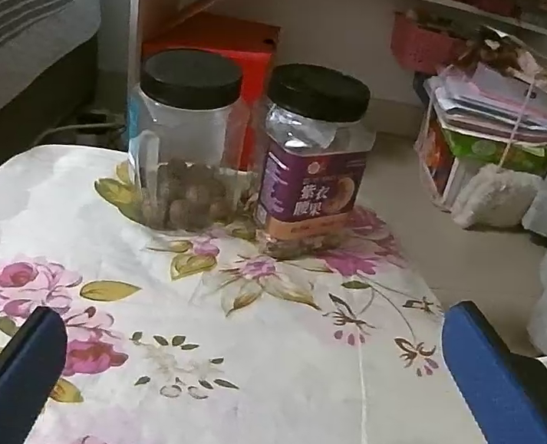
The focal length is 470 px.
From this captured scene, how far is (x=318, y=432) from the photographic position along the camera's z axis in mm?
314

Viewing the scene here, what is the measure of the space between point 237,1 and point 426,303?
0.98m

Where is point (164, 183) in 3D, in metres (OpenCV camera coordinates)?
(-0.103, -0.036, 0.436)

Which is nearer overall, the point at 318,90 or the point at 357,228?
the point at 318,90

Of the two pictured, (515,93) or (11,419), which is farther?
(515,93)

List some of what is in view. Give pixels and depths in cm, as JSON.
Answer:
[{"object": "floral tablecloth", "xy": [189, 363], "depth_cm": 34.5}]

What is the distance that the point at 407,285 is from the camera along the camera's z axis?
456 mm

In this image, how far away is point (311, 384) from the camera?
1.138 ft

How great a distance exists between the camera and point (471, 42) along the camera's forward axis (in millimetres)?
927

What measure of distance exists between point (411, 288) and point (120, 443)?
30.6 centimetres

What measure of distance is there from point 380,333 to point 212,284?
0.15 m

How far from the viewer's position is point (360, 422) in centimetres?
32.4

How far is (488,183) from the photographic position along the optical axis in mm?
930

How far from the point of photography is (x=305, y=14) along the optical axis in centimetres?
115.5

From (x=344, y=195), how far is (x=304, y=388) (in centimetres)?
18.8

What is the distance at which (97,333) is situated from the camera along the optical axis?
1.150 feet

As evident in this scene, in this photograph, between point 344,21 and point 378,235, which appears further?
point 344,21

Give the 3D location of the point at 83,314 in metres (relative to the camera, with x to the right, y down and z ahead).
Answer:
(-0.155, 0.079, 0.361)
